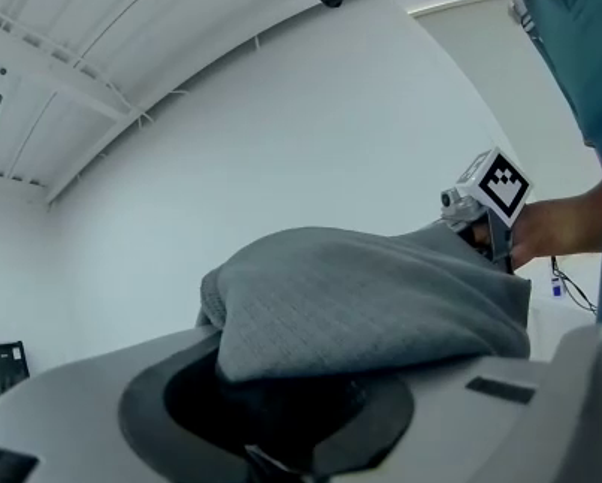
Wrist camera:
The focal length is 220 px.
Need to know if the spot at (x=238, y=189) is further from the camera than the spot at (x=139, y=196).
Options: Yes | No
No
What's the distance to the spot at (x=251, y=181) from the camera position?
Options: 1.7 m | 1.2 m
1.2 m
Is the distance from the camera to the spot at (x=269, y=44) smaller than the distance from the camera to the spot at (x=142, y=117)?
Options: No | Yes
Yes
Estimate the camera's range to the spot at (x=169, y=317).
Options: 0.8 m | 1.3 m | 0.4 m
1.3 m
